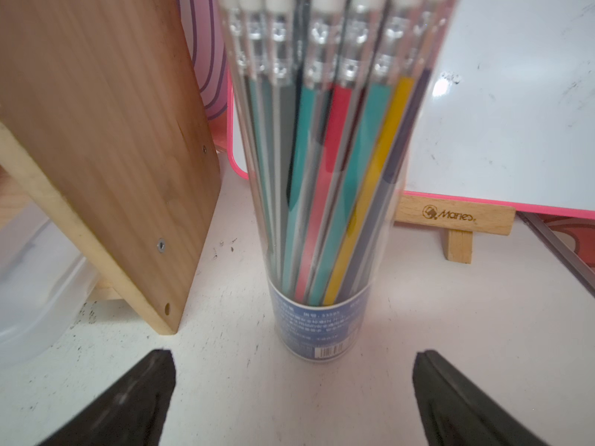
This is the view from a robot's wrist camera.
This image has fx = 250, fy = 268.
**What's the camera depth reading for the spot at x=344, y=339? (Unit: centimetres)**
16 cm

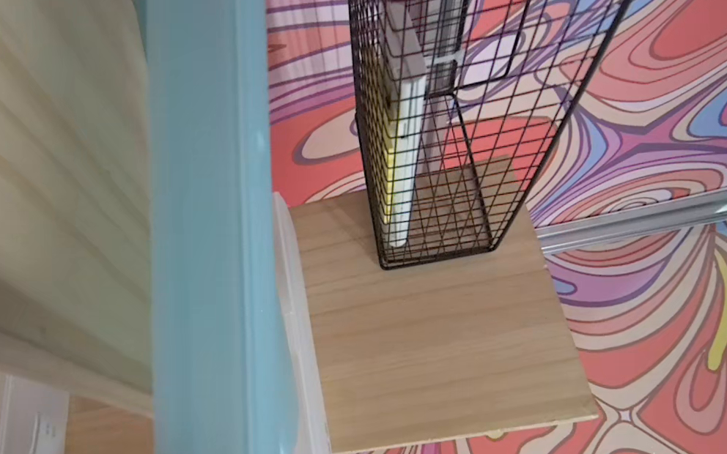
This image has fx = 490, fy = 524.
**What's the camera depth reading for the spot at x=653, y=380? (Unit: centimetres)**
78 cm

